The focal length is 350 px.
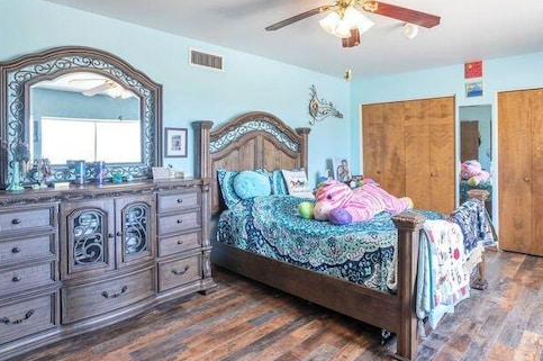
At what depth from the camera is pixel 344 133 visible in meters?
5.55

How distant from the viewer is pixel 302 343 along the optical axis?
2.37 m

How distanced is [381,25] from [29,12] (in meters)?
2.84

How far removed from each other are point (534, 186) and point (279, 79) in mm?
3374

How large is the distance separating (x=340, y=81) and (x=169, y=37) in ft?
9.60

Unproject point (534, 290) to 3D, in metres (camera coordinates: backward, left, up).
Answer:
(-3.06, -2.38, -0.99)

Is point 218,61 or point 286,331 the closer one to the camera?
point 286,331

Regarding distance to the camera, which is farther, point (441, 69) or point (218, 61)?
point (441, 69)

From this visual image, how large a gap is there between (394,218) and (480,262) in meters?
1.59

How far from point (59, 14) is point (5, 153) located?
1.16 meters

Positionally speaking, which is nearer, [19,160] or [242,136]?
[19,160]

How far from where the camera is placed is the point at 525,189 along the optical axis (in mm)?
4015

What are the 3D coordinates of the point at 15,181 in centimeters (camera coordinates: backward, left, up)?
(-243, 171, 0)

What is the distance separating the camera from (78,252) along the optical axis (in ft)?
8.24

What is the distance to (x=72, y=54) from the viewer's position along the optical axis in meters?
2.80

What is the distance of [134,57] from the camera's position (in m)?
3.20

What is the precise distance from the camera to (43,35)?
8.88 feet

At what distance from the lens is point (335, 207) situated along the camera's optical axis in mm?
2855

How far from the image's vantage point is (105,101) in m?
3.04

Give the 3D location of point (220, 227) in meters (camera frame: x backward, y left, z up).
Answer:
(-3.67, 0.52, -0.48)

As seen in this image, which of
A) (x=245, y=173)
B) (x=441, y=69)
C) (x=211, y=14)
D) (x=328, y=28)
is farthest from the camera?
(x=441, y=69)

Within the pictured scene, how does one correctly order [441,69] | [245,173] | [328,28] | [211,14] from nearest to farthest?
[328,28] → [211,14] → [245,173] → [441,69]

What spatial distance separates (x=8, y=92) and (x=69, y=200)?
94cm
